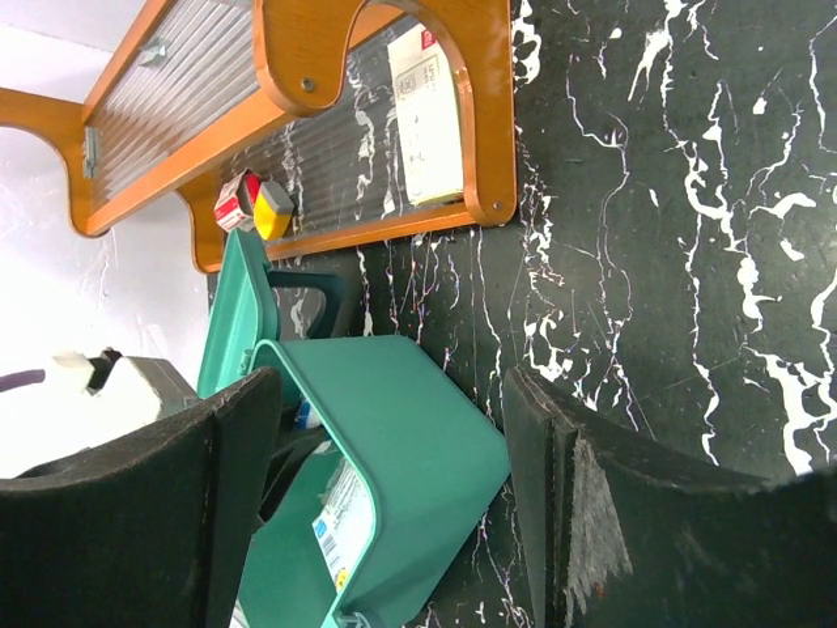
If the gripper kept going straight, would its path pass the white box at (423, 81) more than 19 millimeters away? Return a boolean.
true
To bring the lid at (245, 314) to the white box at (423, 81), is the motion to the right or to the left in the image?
right
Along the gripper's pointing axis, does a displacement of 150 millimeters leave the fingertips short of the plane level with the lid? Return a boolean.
true
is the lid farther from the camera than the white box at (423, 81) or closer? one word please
farther
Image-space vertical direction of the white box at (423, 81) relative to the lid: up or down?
up
